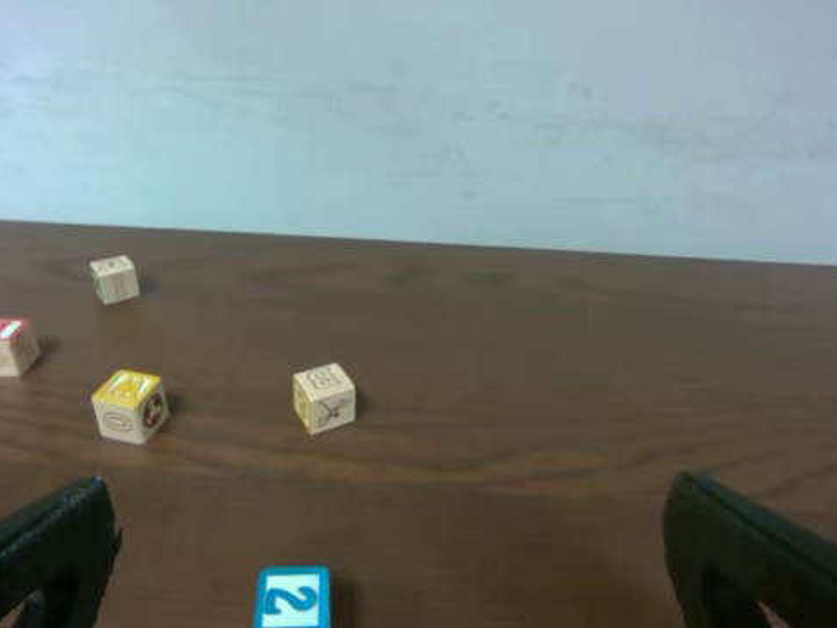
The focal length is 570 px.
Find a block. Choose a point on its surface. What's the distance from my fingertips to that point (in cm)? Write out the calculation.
Where the fingertips would meet: at (379, 519), depth ≈ 9.5 cm
Block: at (321, 384), depth ≈ 35.4 cm
Forward = object depth - fingertip depth = 35.4 - 9.5 = 25.9 cm
Right of the fingertips ≈ -3.6 cm
Down from the fingertips ≈ 1.1 cm
Total distance = √(forward² + right² + down²) = √(25.9² + (-3.6)² + 1.1²) = 26.2 cm
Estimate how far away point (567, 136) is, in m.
0.576
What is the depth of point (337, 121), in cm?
57.9
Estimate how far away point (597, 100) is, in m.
0.558
